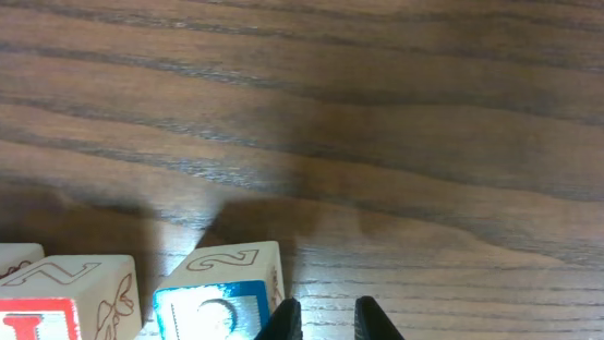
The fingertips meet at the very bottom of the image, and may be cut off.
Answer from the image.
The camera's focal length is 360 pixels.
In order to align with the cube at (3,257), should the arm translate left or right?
left
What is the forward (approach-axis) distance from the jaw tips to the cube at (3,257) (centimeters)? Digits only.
1.6
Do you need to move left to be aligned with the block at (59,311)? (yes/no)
yes
